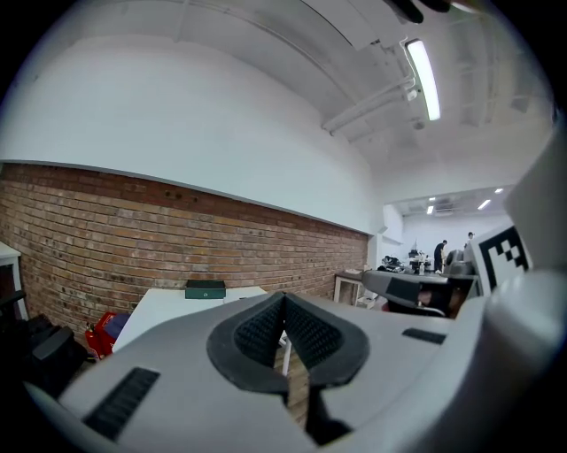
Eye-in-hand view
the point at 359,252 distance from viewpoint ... 230.8 centimetres
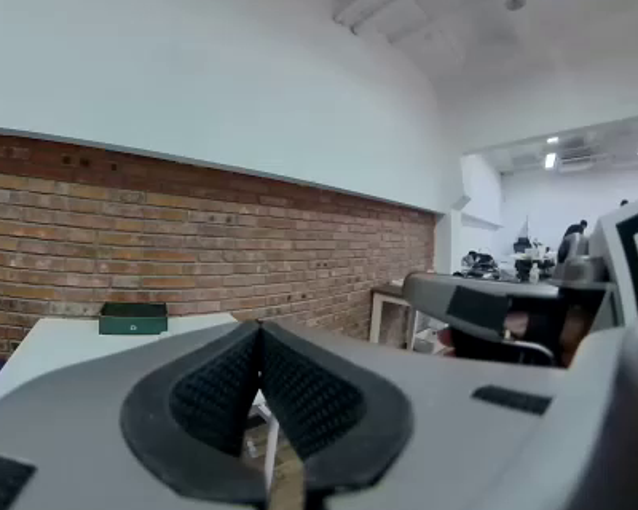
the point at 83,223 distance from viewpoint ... 63.8 centimetres
